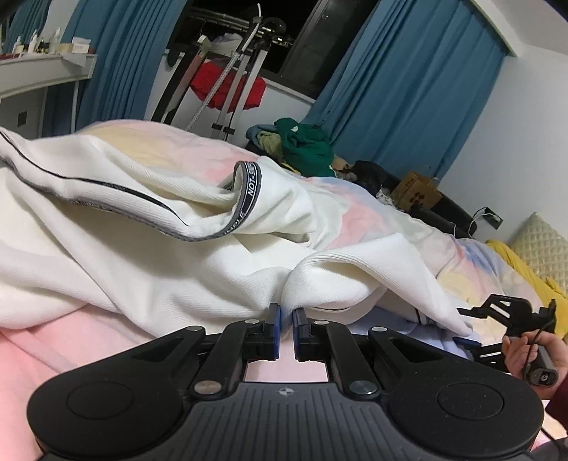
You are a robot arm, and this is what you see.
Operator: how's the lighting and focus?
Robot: Brightly lit and mostly sharp
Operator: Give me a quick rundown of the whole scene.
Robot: A bedroom seen over a black two-finger gripper, with a white garment with dark zip trim lying on a pastel-coloured bed. Behind it are a pile of clothes including something dark green, blue curtains, a window and a metal frame with a red cloth on it. At the right, a hand is holding a second black gripper-like device.
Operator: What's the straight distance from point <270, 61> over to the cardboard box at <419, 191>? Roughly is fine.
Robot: Around 1.4 metres
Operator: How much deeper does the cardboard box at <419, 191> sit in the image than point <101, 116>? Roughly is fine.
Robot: Around 0.5 metres
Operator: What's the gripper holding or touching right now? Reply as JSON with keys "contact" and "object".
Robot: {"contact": true, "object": "white fabric garment"}
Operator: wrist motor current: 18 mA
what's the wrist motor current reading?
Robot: The wrist motor current is 18 mA.
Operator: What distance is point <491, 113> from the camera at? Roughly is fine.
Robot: Around 1.5 metres
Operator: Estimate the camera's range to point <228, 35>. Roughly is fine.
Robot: Around 1.7 metres
